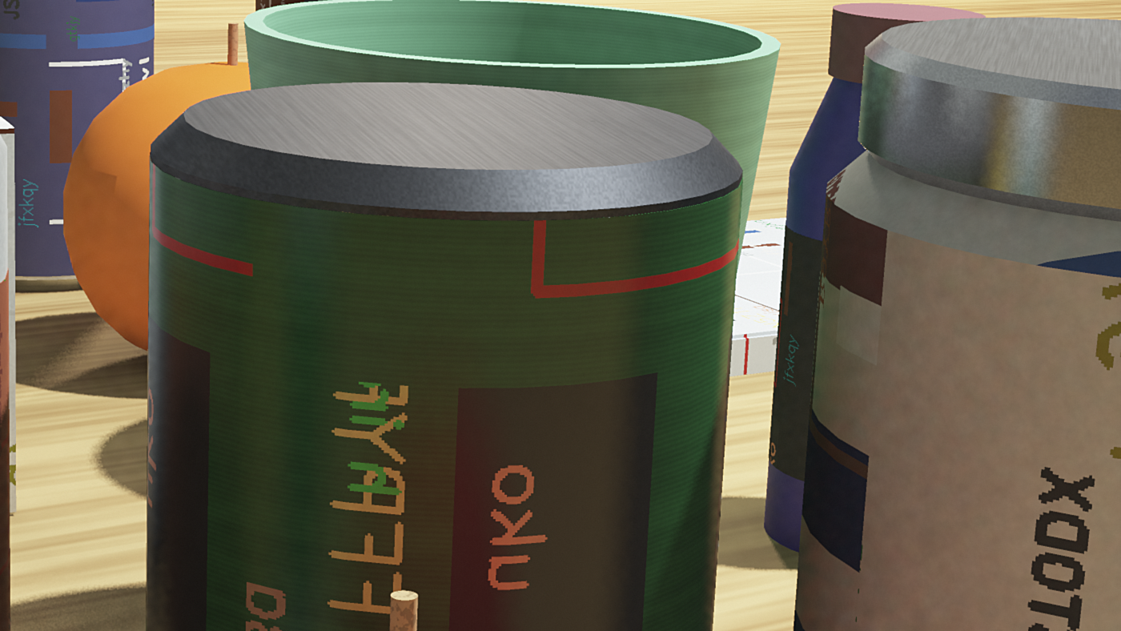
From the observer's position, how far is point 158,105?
1.869 ft

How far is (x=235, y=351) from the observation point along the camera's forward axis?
0.279 meters

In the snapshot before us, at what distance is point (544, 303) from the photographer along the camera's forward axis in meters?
0.272

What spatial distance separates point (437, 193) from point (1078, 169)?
0.235 feet

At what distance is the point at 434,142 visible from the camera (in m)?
0.286

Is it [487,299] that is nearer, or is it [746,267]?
[487,299]

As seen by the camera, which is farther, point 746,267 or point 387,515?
point 746,267

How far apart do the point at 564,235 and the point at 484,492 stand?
0.031 m

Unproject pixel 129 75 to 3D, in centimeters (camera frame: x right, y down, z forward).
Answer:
(-12.0, -6.7, 66.9)

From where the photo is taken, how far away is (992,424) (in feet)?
0.908

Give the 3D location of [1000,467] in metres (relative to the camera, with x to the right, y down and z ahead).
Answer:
(0.051, 0.017, 0.277)

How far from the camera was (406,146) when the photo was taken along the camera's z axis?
28.2cm

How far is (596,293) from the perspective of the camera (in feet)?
0.900

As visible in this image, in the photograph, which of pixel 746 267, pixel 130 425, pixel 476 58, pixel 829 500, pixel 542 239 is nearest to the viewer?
pixel 542 239

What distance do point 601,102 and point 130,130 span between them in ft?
0.879

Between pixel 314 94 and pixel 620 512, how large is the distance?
0.245 feet

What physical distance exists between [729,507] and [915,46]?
22.7cm

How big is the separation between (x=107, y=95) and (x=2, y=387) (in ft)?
1.257

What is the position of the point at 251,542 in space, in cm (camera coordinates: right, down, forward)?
(-3.6, 2.7, 28.2)

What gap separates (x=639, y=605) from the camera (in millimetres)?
289

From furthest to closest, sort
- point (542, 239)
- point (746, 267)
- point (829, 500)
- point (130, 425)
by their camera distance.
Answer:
1. point (746, 267)
2. point (130, 425)
3. point (829, 500)
4. point (542, 239)

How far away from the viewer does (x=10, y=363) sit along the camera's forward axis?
1.561 ft
